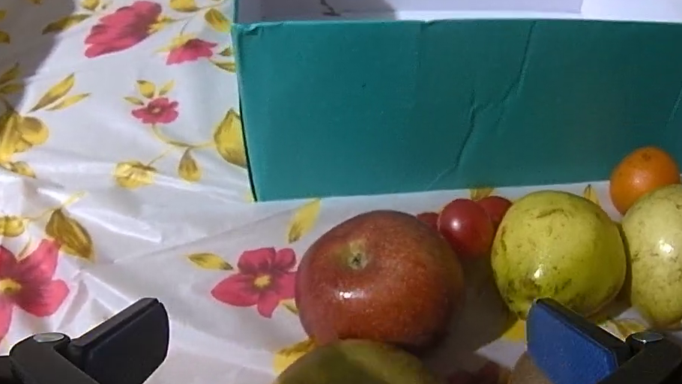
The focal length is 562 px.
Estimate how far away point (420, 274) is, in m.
0.198
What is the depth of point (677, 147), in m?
0.289
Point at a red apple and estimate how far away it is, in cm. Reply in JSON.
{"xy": [379, 280], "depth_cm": 19.8}
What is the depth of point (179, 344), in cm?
22.9
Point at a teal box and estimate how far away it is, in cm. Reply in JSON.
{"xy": [494, 108], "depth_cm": 25.3}
